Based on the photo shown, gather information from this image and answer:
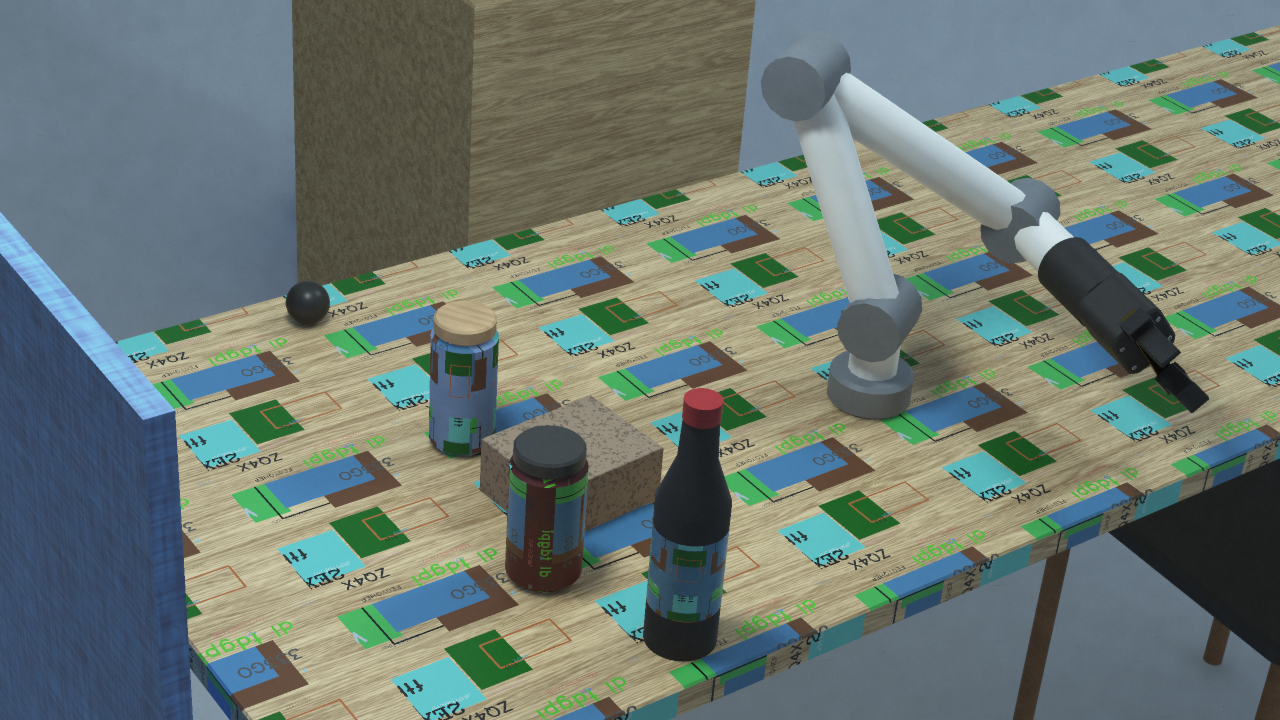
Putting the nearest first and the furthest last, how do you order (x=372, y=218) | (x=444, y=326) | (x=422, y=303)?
(x=444, y=326)
(x=422, y=303)
(x=372, y=218)

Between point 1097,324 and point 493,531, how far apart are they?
1.891 ft

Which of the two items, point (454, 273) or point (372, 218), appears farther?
point (372, 218)

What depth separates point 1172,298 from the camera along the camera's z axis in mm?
2263

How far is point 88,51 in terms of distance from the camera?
4.760 meters

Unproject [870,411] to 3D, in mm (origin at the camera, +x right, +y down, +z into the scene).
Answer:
(216, 48, 2019)

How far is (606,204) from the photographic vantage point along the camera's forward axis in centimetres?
326.9

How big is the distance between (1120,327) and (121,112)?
3063 millimetres

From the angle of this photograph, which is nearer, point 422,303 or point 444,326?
point 444,326

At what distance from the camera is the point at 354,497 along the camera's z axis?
1.870 m

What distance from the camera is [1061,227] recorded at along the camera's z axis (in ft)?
6.707

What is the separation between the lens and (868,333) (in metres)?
1.985

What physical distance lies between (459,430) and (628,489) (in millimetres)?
165

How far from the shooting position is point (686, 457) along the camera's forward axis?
163.1 cm

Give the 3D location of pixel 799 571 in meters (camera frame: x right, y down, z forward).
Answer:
(0.135, 0.179, 1.824)

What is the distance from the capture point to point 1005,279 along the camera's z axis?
89.49 inches

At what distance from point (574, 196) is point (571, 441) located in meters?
1.520

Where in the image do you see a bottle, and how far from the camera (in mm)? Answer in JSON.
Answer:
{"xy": [689, 538], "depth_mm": 1650}
